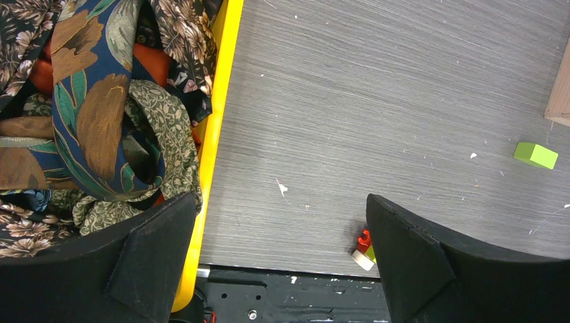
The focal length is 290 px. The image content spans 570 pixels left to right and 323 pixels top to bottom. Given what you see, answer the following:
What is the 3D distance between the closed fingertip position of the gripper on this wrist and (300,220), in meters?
0.207

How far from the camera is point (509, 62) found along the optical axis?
395 mm

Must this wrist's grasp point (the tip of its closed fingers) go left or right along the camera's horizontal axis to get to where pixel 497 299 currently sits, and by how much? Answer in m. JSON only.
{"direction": "right", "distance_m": 0.046}

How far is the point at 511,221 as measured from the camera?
44.4 cm

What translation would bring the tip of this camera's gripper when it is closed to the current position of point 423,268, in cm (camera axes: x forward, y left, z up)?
(-6.1, -4.5, -1.4)

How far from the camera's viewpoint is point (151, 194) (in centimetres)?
20.9

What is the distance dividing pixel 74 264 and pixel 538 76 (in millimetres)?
560

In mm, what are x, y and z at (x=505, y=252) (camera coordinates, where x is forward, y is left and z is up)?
(73, -56, -22)

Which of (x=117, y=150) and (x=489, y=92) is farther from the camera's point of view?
(x=489, y=92)

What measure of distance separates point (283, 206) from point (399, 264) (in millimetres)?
238

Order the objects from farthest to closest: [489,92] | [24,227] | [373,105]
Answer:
[489,92]
[373,105]
[24,227]

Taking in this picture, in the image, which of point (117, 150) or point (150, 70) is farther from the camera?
point (150, 70)

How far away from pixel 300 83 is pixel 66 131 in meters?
0.222

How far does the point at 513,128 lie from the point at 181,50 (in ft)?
1.499

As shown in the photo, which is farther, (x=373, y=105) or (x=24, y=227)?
(x=373, y=105)

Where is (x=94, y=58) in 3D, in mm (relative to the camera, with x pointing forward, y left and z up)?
(176, 117, 64)

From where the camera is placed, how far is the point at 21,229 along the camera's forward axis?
0.198m

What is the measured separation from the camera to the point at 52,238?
0.732 ft

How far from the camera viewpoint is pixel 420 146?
37.8cm

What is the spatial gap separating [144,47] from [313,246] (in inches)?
10.86

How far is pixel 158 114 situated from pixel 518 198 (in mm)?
514

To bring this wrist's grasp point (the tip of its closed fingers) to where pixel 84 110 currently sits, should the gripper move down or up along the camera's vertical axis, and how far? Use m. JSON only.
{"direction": "up", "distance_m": 0.049}

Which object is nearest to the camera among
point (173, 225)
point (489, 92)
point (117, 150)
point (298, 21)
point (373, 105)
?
point (173, 225)

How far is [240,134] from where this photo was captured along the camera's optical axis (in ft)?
1.030

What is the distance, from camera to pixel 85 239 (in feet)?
0.277

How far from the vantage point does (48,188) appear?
17.8cm

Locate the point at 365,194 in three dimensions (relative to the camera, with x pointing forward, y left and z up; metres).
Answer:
(0.367, -0.102, -0.039)
